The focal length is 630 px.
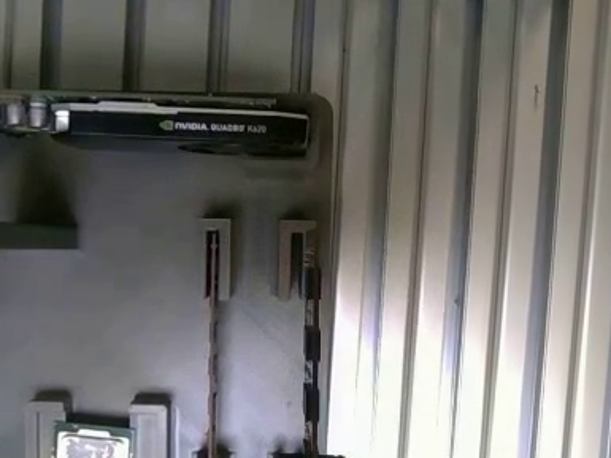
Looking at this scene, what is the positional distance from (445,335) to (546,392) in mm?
57

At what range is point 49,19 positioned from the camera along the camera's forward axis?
29.1cm

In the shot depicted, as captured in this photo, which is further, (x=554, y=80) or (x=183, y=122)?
(x=554, y=80)

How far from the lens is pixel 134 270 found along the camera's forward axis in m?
0.284

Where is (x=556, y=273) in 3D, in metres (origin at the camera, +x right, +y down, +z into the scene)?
(0.118, 0.022, 0.303)

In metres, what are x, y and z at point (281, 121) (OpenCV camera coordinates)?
(-0.009, -0.037, 0.220)

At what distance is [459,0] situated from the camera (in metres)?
0.301

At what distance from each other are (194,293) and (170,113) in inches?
3.90

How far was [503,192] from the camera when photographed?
302mm

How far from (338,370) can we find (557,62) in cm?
17.6

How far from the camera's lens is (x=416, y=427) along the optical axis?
0.298 meters

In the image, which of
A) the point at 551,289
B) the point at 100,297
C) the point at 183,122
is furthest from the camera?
the point at 551,289

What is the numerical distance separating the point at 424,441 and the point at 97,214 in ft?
0.616

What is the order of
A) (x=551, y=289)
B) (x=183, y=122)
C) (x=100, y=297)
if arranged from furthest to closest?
(x=551, y=289), (x=100, y=297), (x=183, y=122)

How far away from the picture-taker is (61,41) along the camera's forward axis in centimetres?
29.1

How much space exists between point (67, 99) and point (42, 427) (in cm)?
15.2

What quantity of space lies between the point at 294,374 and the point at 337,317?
3.3cm

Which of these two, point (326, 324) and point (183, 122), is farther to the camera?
point (326, 324)

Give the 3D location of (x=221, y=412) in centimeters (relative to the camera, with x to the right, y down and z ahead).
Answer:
(-3.9, 8.6, 28.6)

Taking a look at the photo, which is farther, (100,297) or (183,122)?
(100,297)

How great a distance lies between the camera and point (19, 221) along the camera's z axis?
11.07 inches

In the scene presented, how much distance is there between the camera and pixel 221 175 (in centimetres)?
28.7

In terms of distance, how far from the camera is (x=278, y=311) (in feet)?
0.945
